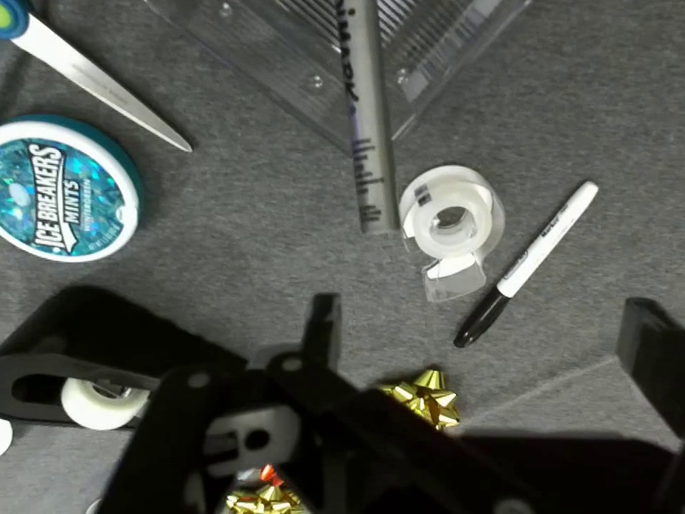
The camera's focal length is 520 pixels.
Question: Give the pixel coordinates of a mint tin.
Answer: (52, 190)

Question: Where in the image can you see a black cap?
Answer: (484, 317)

